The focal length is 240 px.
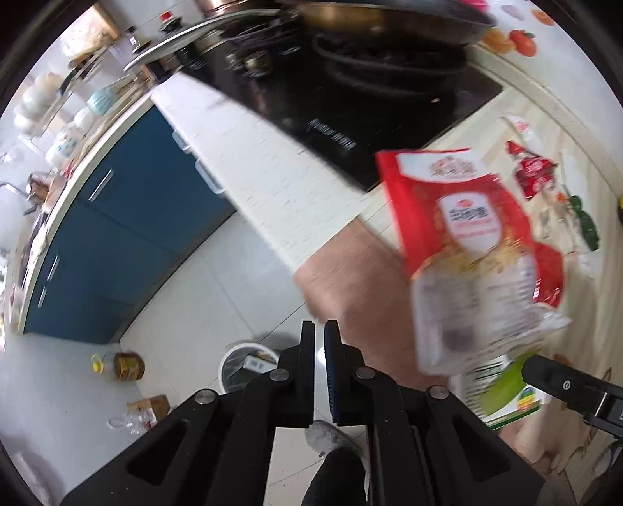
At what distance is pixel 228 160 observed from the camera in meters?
0.28

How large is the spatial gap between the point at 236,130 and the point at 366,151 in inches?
7.66

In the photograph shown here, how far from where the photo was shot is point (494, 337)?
5.97 inches

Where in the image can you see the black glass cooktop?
(351,117)

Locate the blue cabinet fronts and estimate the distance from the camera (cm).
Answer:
(129, 218), 72.2 cm

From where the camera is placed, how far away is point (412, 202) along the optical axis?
209 millimetres

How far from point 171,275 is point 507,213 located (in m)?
1.39

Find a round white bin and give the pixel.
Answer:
(238, 362)

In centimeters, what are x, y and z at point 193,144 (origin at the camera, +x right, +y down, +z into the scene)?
(-19.1, -19.1, 31.3)

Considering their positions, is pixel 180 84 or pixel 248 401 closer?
pixel 248 401

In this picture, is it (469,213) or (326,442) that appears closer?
(469,213)

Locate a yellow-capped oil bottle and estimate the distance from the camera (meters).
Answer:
(125, 366), 0.911 meters

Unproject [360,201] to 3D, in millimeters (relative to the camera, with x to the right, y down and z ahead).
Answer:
(48, -64, 232)

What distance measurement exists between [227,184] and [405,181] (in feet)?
0.68

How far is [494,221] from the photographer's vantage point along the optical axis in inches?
7.29

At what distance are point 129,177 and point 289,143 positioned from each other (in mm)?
717

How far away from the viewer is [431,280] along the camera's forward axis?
0.18m

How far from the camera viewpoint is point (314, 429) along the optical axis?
81.5 cm

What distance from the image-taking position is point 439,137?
237 mm

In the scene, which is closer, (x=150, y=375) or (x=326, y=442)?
(x=326, y=442)

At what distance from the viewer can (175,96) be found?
0.40m
